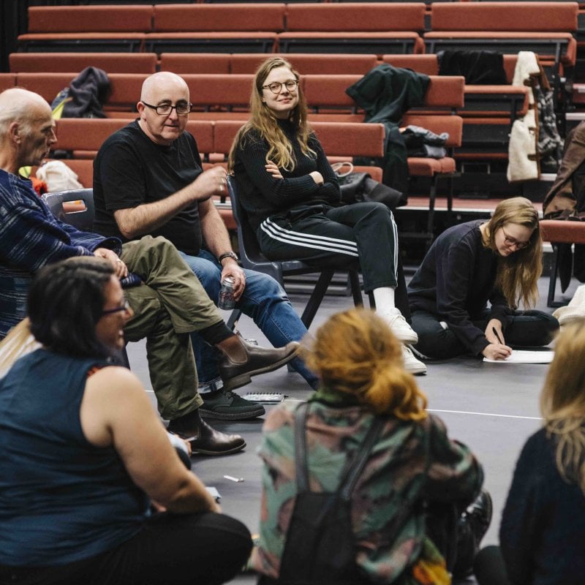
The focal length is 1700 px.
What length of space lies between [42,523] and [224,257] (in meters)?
3.18

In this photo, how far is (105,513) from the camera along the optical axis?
276 centimetres

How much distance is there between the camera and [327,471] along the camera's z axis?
258cm

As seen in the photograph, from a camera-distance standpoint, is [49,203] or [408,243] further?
[408,243]

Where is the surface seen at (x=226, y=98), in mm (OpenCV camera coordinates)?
(-491, -1441, 12643)

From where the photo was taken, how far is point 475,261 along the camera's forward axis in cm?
676

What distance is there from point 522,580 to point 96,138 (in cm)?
879

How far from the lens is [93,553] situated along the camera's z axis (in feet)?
9.03

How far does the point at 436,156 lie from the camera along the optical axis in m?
11.2

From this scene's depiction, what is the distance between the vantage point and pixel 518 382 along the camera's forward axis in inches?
248

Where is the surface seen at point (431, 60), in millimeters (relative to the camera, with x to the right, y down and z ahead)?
(1025, -1717, 12600)

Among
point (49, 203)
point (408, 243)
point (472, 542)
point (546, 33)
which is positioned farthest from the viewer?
point (546, 33)

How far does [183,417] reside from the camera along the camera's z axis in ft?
15.9

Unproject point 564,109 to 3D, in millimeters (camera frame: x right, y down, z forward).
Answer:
(2168, -1462, 13600)

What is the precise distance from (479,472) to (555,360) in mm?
279

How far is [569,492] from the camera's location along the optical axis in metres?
2.53

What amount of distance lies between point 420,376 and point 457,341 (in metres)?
0.49

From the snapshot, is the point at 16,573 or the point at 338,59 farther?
the point at 338,59

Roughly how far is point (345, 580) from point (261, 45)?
12373 millimetres

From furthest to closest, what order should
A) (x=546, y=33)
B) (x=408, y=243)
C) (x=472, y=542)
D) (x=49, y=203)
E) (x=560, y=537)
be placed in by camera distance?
1. (x=546, y=33)
2. (x=408, y=243)
3. (x=49, y=203)
4. (x=472, y=542)
5. (x=560, y=537)

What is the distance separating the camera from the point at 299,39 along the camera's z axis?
14451mm

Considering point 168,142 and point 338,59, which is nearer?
point 168,142

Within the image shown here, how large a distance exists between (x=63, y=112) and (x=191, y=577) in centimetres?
978
